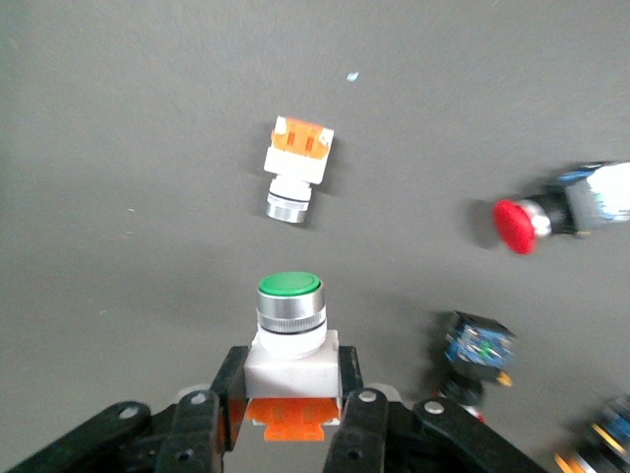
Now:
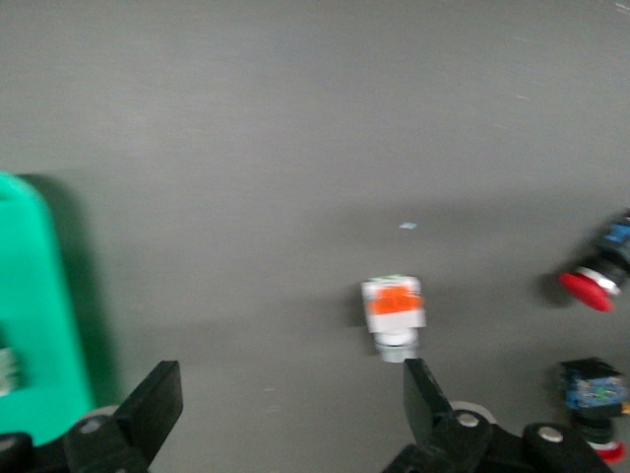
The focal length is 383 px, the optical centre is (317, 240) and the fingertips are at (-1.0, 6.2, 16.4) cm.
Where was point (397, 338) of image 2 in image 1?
[287, 189]
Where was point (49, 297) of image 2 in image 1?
out of view
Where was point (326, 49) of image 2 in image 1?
out of view
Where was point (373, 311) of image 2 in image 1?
[275, 143]
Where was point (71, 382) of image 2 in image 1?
out of view
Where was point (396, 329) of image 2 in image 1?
[290, 176]
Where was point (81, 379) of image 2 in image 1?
out of view
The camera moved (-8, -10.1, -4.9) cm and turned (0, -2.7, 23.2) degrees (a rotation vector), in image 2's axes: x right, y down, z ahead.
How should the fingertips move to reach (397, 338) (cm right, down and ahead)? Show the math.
Match in image 1: (287, 189)
Lens distortion: small
Without the rotation = (287, 189) rotated by (0, 2.7, -23.2) degrees = (287, 201)
Parallax in y = 201 − 338 = -137 px
Pixels from centre = 201 − 240 = -39 px
Depth = (focal length × move down − pixels from centre × move ahead) / parallax = (383 × (-10.1) − (-39) × (-4.9)) / (-137) = (-3868.3 − 191.1) / (-137) = -4059.4 / (-137) = 29.6 cm
Right of the camera = (x − centre x) × depth / focal length = (397 − 317) × 29.6 / 383 = 6.2 cm
Down from the camera = (y − centre y) × depth / focal length = (338 − 240) × 29.6 / 383 = 7.6 cm
Offset = (right, down, depth) − fingertips = (6.2, 7.6, 29.6) − (-1.0, 6.2, 16.4) = (7.2, 1.4, 13.2) cm
Would closing now pinch that exact spot? no
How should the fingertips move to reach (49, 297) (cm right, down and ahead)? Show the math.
Match in image 1: out of view, so can't triangulate
Estimated depth ≈ 28.1 cm
Right of the camera ≈ -19.9 cm
Down from the camera ≈ 4.2 cm
Offset = (right, down, depth) − fingertips = (-19.9, 4.2, 28.1) − (-1.0, 6.2, 16.4) = (-18.9, -2.0, 11.7) cm
Would closing now pinch that exact spot? no
